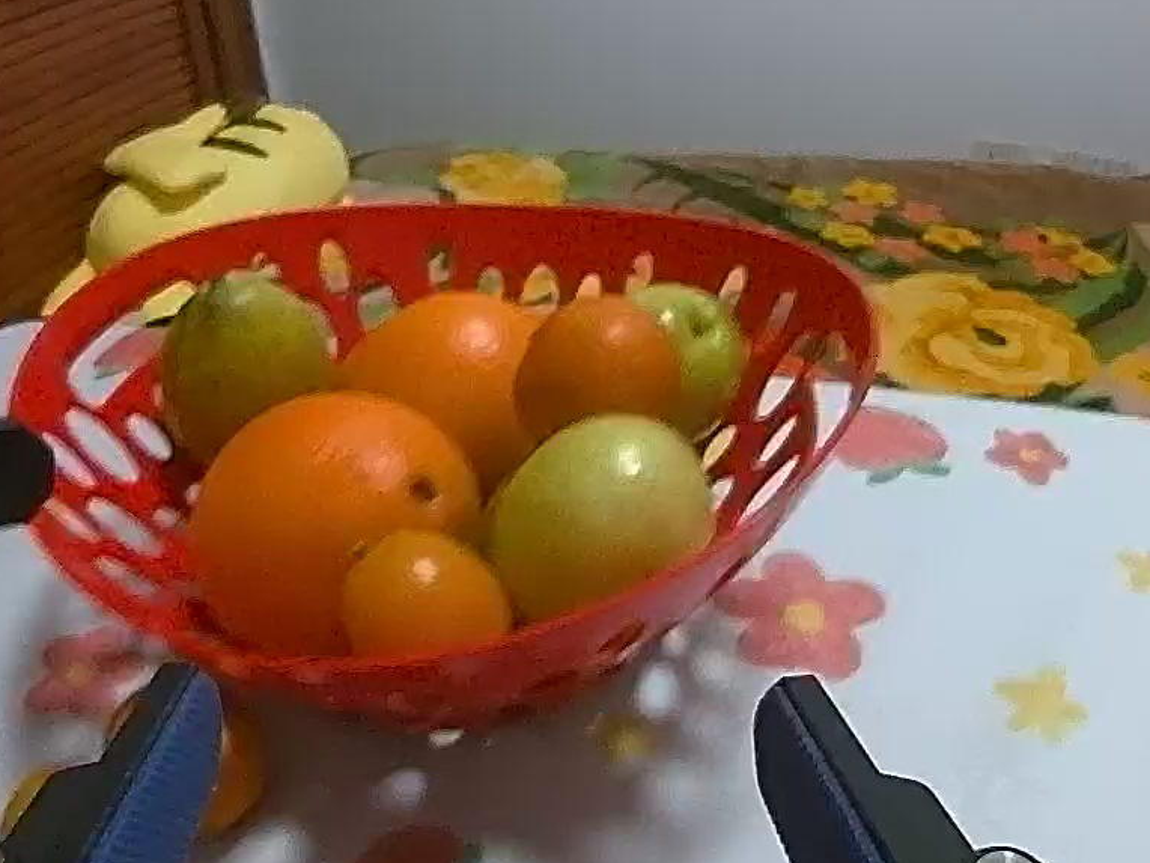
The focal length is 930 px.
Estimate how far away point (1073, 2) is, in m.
1.542
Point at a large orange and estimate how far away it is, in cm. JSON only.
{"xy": [315, 479], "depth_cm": 21.7}
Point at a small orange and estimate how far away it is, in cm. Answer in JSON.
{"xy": [416, 595], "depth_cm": 18.9}
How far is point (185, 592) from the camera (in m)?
0.255
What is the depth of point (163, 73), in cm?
116.5
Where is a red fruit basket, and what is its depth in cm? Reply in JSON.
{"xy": [131, 487], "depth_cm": 27.1}
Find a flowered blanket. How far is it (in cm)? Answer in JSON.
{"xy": [1067, 289], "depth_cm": 96.0}
